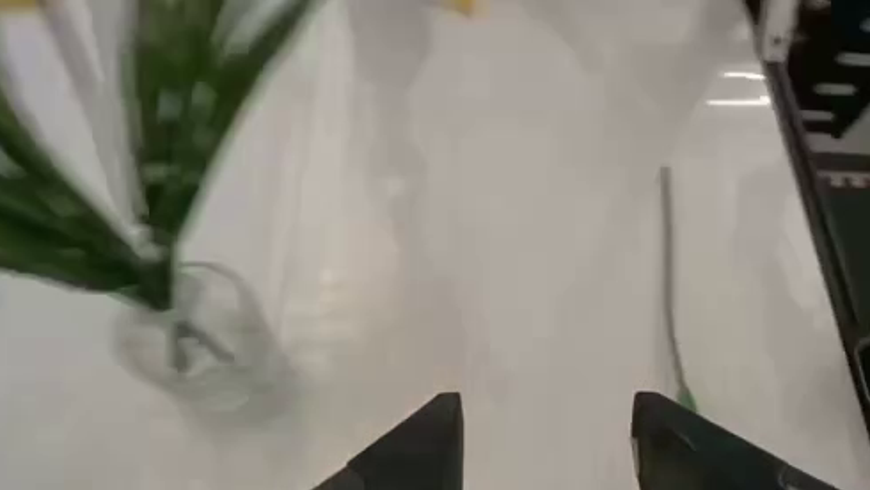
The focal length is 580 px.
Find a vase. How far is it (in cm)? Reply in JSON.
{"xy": [219, 386], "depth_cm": 35.9}
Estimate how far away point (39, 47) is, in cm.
46.1
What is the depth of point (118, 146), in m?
0.430
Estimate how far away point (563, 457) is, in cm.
36.2
